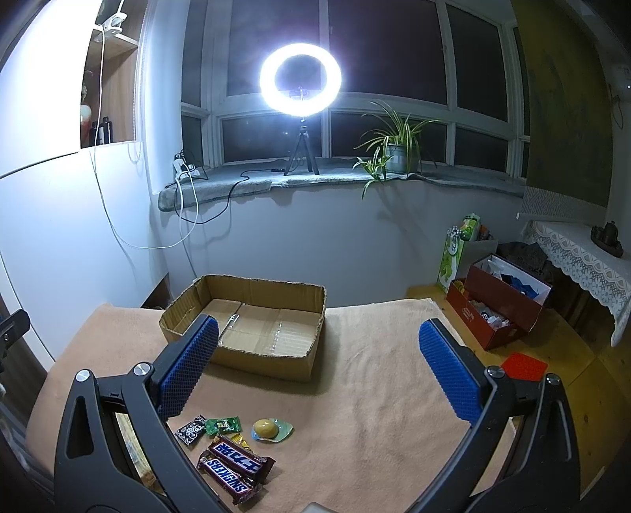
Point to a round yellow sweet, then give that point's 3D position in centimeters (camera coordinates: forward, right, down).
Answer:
(266, 429), at (22.7, -6.0, 21.5)

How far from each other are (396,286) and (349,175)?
47.7 centimetres

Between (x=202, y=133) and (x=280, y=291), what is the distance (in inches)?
51.06

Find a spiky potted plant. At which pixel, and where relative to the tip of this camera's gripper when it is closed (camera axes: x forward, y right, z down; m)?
[394, 146], offset (0.561, 0.244, -0.360)

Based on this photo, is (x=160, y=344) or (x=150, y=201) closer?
(x=160, y=344)

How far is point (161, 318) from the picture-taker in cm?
33.3

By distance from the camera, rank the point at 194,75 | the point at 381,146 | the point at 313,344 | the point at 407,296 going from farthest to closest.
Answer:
the point at 194,75 → the point at 407,296 → the point at 381,146 → the point at 313,344

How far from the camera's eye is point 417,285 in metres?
0.95

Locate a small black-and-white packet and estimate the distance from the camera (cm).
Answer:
(191, 430), 21.1 cm

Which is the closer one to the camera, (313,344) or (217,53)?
(313,344)

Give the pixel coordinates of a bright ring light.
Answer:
[301,77]

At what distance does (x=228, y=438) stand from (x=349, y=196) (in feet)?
2.39

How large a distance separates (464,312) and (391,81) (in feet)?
4.68

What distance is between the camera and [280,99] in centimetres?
69.4

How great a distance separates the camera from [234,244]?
0.82 m

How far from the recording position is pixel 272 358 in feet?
0.93

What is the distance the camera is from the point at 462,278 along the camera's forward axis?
810 millimetres

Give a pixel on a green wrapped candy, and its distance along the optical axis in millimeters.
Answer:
(223, 425), 231 millimeters

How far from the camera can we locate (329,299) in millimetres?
934

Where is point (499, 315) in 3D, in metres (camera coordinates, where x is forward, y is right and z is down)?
(0.617, 0.604, 0.220)

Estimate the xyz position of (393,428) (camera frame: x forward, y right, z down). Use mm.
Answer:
(233, 96, 224)

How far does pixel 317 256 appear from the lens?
85.7 centimetres
